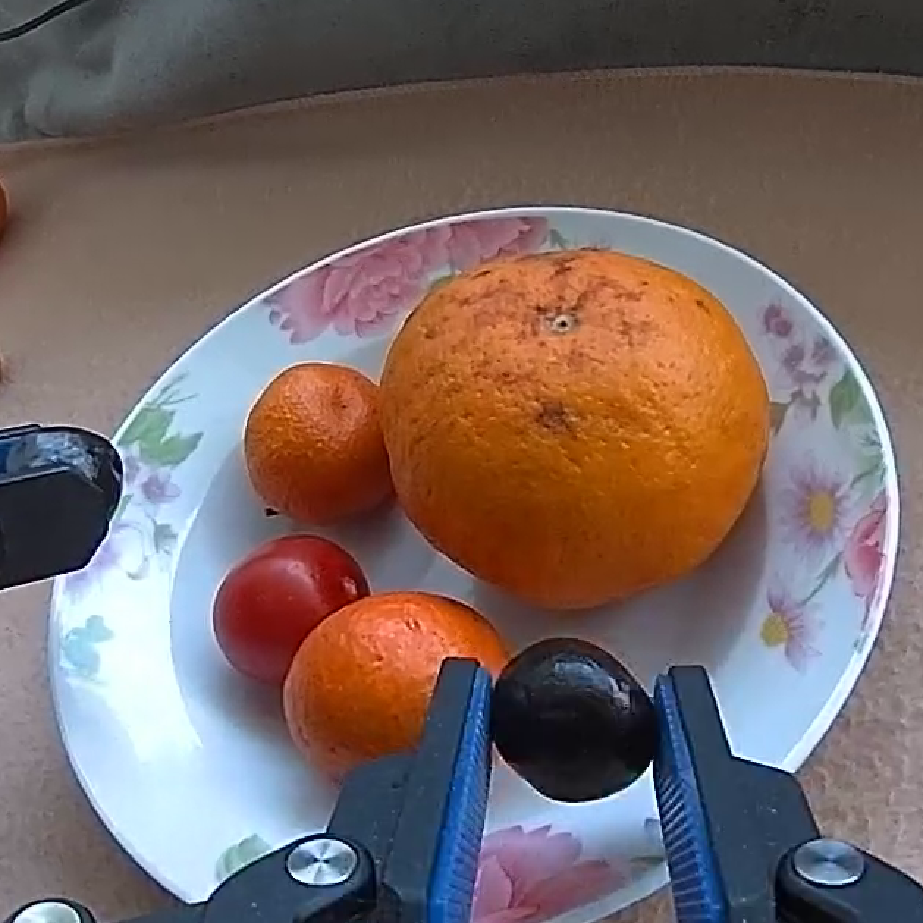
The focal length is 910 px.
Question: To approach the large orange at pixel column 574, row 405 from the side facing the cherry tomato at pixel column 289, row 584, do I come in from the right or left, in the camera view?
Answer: left

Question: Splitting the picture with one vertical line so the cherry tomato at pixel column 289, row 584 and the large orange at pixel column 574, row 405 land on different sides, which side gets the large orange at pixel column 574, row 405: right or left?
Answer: right

